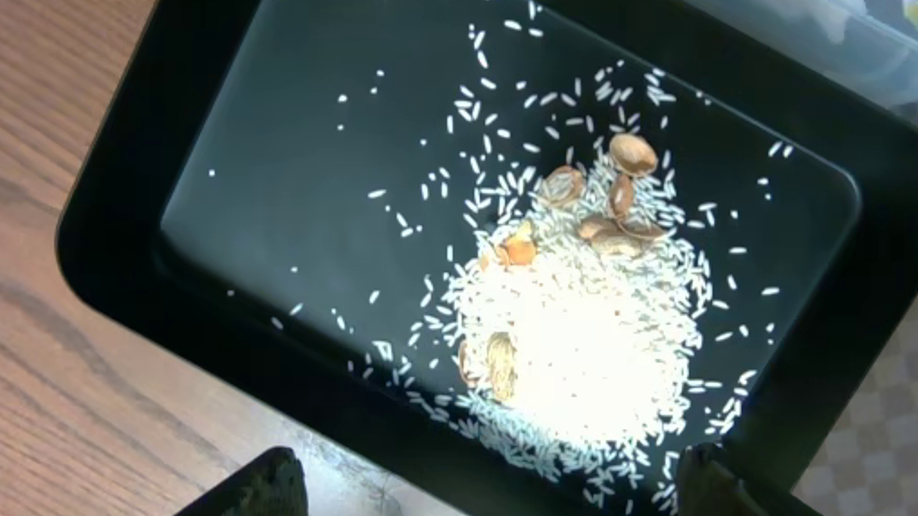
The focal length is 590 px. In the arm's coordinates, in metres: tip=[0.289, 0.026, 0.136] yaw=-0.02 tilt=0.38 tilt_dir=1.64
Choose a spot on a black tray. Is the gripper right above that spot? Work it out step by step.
Black tray: at (219, 199)
Going straight down, the gripper lands at: (496, 327)
Offset right in the image ≈ -0.116 m
Offset up in the image ≈ 0.052 m
Image right, in the arm's axes = (cos(yaw), sin(yaw)) = (cos(-0.02), sin(-0.02)) = (1.000, -0.020)
Image up, in the arm's axes = (-sin(yaw), cos(yaw)) = (0.020, 1.000)
Move = offset right · image right + offset up · image up = -0.116 · (1.000, -0.020) + 0.052 · (0.020, 1.000) = (-0.115, 0.054) m
Goal = tip + move = (0.289, 0.026) + (-0.115, 0.054) = (0.174, 0.080) m
Distance to move = √((-0.115)² + 0.054²) = 0.127 m
Lined up (within 0.02 m)? 0.127 ≥ 0.02, so no
